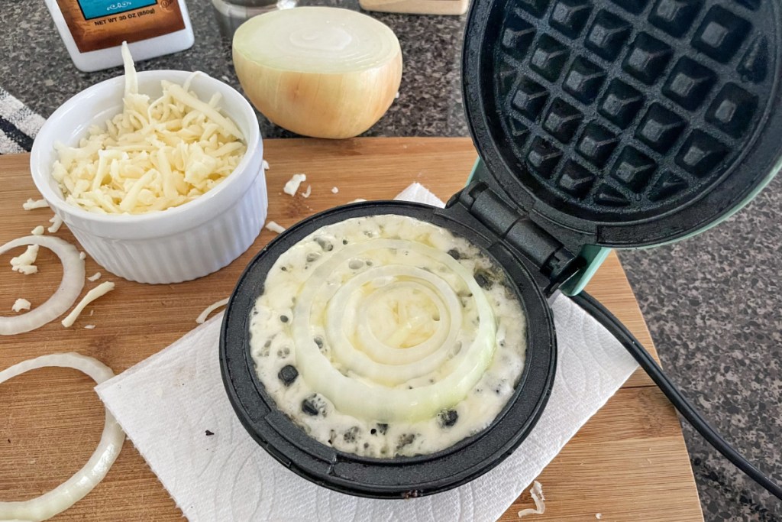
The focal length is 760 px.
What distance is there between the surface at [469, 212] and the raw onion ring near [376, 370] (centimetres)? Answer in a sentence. I'd say 7.6 cm.
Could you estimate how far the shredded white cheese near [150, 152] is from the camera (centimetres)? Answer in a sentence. It's 31.9 cm away.
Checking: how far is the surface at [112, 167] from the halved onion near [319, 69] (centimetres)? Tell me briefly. Around 10.2 cm.
